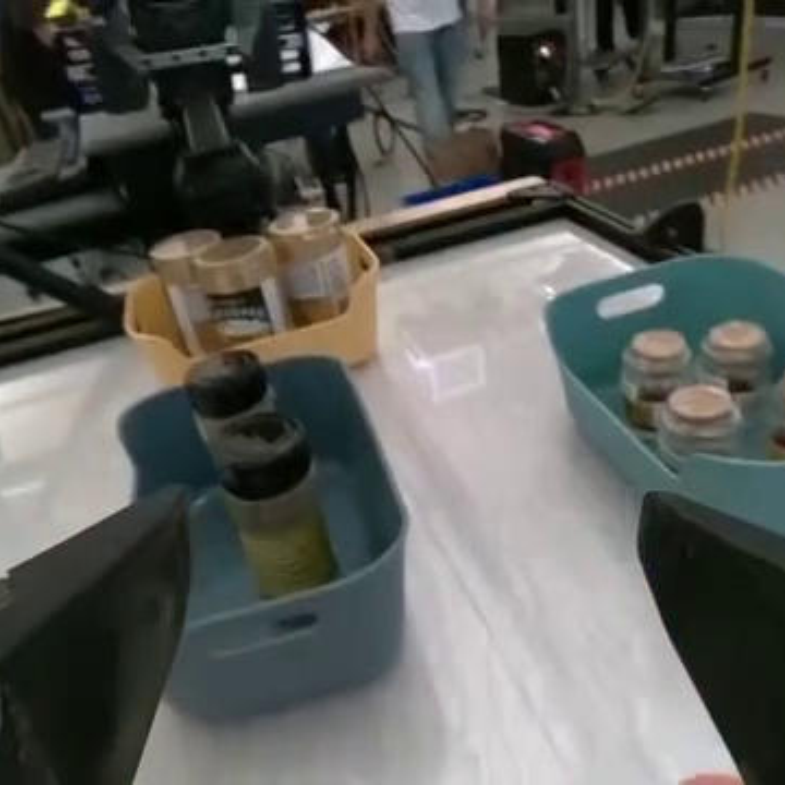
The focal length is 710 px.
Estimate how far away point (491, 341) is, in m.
0.59
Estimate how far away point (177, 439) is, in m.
0.47
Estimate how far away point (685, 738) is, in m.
0.28
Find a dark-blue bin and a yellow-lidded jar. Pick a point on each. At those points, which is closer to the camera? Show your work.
Dark-blue bin: pixel (271, 653), depth ≈ 30.3 cm
Yellow-lidded jar: pixel (238, 264), depth ≈ 54.3 cm
Compare the depths: 30.3 < 54.3
Answer: dark-blue bin
